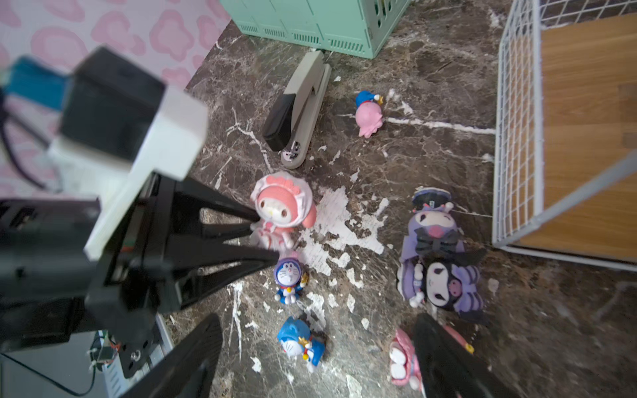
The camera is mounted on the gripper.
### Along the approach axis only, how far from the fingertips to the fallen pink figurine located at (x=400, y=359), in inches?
1.4 inches from the fingertips.

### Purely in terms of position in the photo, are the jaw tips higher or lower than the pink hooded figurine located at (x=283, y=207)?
The jaw tips are lower in the photo.

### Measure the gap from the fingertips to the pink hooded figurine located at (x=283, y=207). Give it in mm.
The pink hooded figurine located at (x=283, y=207) is 92 millimeters away.

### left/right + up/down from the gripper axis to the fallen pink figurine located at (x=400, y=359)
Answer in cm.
To line the gripper up with the fallen pink figurine located at (x=400, y=359) in its own frame, it should move 6.1 centimeters to the right and 8.3 centimeters down.

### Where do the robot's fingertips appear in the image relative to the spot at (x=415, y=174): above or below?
The robot's fingertips appear below the spot at (x=415, y=174) in the image.

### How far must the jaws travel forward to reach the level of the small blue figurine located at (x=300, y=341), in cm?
Close to 6.6 centimeters.

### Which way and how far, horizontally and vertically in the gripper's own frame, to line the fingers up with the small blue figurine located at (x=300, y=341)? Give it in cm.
The sideways and vertical offset from the gripper's axis to the small blue figurine located at (x=300, y=341) is 1.6 centimeters to the left and 11.1 centimeters down.

